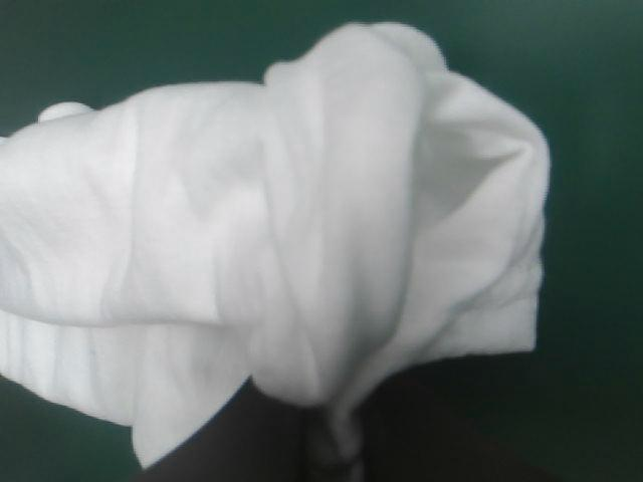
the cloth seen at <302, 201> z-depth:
9.3 cm
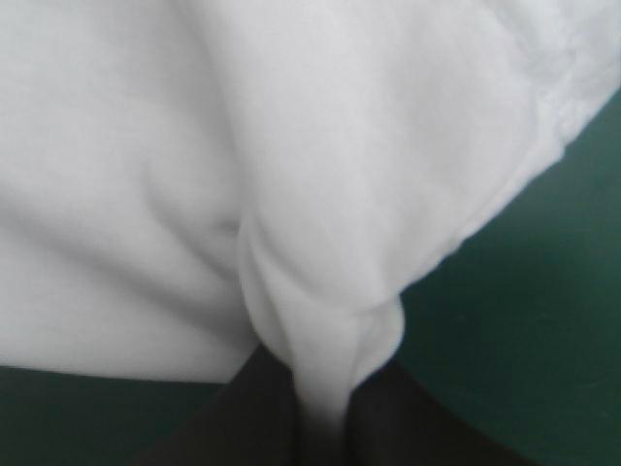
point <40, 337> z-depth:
12.1 cm
